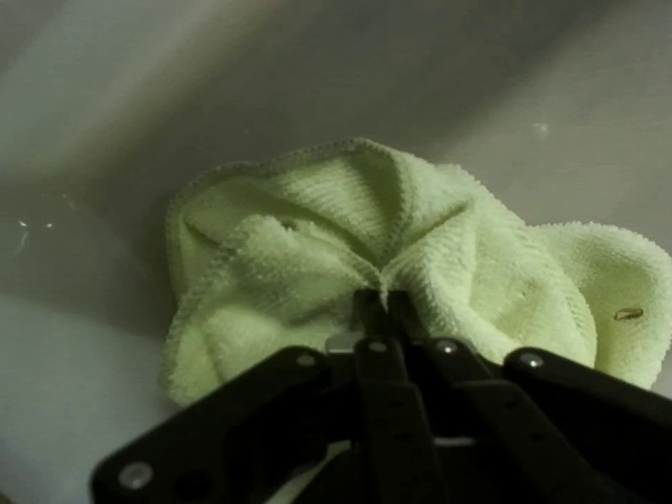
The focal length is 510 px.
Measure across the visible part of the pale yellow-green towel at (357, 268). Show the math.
Real span ≈ 18.3 cm
Edges: (171, 275), (669, 257)
Span in pixels = √((669 - 171)² + (275 - 257)²) = 498 px
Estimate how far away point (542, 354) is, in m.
0.121
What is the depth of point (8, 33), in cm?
11.6
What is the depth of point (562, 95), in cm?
19.1
